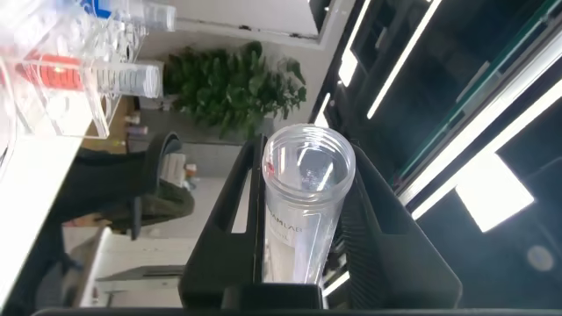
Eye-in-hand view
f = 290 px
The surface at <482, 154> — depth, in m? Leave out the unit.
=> 2.172
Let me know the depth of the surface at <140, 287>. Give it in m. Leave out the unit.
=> 1.756
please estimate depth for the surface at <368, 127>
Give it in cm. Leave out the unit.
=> 368.4
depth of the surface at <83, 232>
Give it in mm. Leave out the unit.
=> 1710
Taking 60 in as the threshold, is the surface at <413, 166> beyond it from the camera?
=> Yes
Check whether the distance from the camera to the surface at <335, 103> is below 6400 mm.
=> Yes
